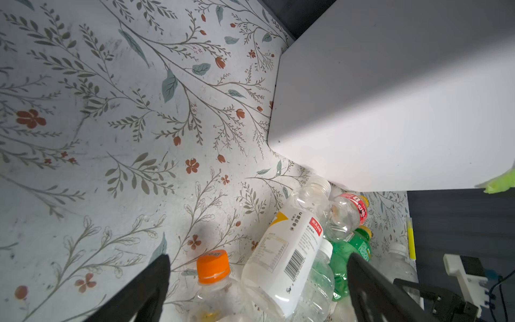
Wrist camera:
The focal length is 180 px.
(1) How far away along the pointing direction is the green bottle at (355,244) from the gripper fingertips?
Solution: 15.3 cm
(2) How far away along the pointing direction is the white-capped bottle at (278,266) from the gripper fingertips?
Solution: 6.0 cm
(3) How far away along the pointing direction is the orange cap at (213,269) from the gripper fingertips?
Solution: 4.7 cm
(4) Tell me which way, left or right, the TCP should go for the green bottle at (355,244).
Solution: Right
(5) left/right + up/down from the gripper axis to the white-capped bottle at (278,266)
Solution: Right by 2.2 cm; down by 8.8 cm
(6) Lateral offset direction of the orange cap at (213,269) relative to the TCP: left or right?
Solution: Left
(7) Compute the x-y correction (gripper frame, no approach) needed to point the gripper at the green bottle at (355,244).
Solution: Right by 16.8 cm; down by 16.9 cm
